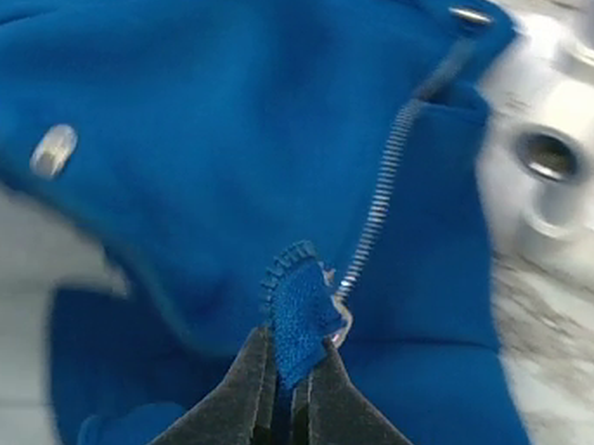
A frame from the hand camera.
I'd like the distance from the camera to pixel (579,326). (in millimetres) 376 millimetres.
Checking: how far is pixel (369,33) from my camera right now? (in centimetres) 38.0 centimetres.
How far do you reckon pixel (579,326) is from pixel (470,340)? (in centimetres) 8.4 centimetres.
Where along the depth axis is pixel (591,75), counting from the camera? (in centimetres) 25.2 centimetres.
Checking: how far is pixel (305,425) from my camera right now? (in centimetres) 9.0 centimetres.
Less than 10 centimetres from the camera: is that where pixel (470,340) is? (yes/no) No.
